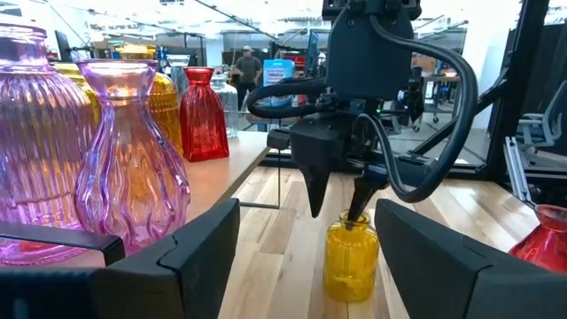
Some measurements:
> Looking at this photo, what's the depth of the spot at pixel (x=525, y=171) in meters?
0.702 metres
> Is the spot at pixel (x=310, y=293) out past 0.8 metres from the camera?
no
> Is the spot at pixel (x=507, y=263) farther from the camera than the spot at pixel (x=491, y=89), or is it the other way around?
the spot at pixel (x=491, y=89)
> How much greater is the camera distance to the spot at pixel (x=532, y=29) than to the spot at pixel (x=341, y=112) in meters?
0.319 metres
> What is the direct line distance between the spot at pixel (x=507, y=263) and the spot at pixel (x=532, y=29) in meters?
0.770 metres
> If I drew a straight line from the spot at pixel (x=310, y=293) to the spot at pixel (x=495, y=274), how long would it be in meters?
0.317 metres
